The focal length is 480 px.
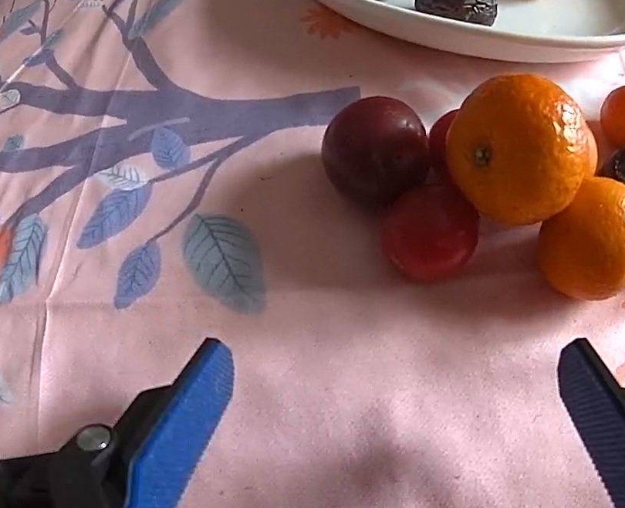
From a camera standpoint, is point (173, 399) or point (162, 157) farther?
point (162, 157)

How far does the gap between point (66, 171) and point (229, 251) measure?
9.6 cm

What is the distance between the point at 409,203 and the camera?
0.142m

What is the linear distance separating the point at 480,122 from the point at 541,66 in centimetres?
12.5

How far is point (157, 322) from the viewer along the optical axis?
15.5 cm

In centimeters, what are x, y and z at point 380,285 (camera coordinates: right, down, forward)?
(2.2, 1.0, 15.5)

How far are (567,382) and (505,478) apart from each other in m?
0.037

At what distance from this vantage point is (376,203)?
15.3 cm

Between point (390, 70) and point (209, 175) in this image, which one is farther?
point (390, 70)

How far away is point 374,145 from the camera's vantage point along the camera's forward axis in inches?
5.80

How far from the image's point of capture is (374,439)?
5.13 inches

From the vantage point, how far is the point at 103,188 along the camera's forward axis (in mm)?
187

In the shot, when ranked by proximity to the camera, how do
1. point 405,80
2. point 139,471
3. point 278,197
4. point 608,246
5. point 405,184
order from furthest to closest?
point 405,80 → point 278,197 → point 405,184 → point 608,246 → point 139,471

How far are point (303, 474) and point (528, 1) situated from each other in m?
0.276

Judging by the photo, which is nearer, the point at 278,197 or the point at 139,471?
the point at 139,471

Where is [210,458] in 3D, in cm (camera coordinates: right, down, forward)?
(-3.2, 6.1, 13.1)

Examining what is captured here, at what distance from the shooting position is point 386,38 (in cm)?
21.9

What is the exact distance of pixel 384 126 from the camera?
0.149 metres

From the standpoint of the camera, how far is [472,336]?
0.143 m

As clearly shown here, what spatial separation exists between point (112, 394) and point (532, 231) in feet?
0.516

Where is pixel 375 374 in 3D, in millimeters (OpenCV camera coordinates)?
(18, 37, 140)

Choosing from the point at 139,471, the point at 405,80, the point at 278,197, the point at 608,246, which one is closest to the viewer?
the point at 139,471
